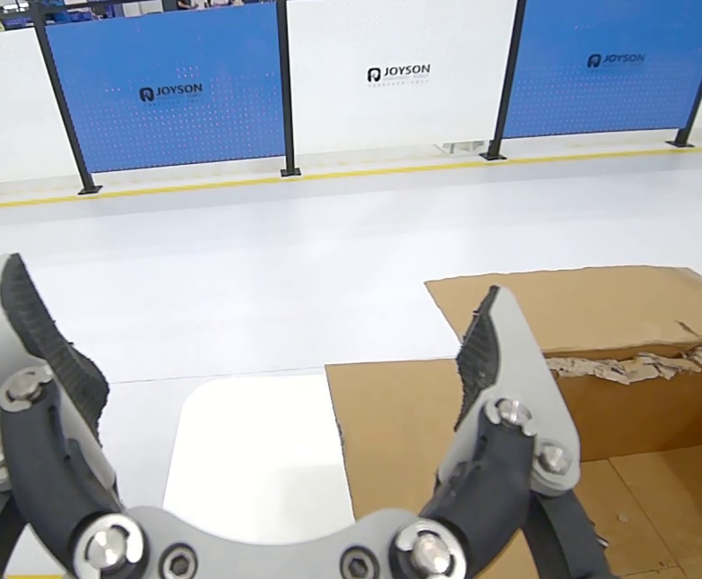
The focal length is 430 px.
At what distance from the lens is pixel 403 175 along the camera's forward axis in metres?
2.967

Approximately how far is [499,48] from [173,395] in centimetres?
281.0

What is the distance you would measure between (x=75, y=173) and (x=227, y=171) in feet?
3.447

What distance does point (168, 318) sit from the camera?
1.616m

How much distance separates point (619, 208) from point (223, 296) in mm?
2269

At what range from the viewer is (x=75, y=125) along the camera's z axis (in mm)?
2425

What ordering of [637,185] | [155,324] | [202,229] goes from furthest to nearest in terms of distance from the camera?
[637,185]
[202,229]
[155,324]

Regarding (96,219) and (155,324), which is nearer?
(155,324)

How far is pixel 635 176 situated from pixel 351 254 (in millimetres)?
2146

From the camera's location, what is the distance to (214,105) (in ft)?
8.519

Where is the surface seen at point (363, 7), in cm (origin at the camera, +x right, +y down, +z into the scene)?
(8.7, -165.7, 247.6)

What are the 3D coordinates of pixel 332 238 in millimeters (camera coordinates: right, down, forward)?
(-95, -255, 2195)

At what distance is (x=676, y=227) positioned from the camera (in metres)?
2.485

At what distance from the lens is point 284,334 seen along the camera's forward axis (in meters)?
1.588

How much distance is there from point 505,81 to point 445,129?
1.519ft

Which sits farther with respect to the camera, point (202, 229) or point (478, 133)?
point (478, 133)

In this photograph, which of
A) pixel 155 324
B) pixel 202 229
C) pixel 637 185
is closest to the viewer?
pixel 155 324

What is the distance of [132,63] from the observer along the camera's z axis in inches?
92.04

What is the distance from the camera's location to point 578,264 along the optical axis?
2.108m

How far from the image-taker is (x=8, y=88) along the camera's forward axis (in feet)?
7.239

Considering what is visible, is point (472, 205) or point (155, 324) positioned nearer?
point (155, 324)

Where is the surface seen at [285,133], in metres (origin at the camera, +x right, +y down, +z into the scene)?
(-0.425, -1.036, 2.794)

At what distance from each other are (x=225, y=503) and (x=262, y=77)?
8.574ft
